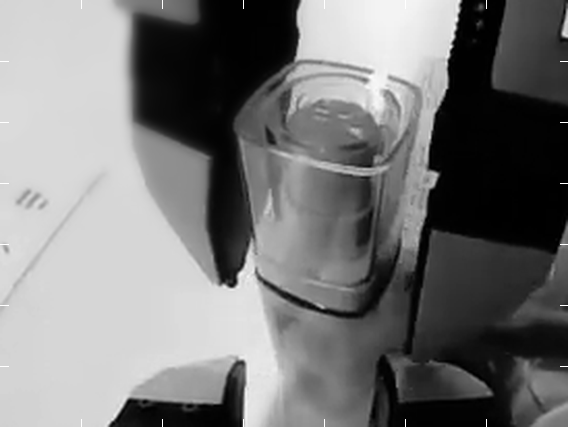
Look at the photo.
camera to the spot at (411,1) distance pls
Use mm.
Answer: I'd estimate 392 mm.
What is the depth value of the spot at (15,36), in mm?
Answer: Estimated at 425 mm.
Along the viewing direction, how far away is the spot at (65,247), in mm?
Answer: I'd estimate 210 mm.
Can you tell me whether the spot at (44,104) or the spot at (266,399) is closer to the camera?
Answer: That's the spot at (266,399).
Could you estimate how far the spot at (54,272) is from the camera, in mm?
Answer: Around 199 mm.
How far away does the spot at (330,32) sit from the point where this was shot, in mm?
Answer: It's roughly 346 mm from the lens.
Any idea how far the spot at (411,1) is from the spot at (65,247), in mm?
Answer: About 379 mm apart.
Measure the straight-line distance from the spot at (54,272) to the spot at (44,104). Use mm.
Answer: 175 mm or so.
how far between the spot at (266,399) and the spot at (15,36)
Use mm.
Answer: Roughly 495 mm in a straight line.
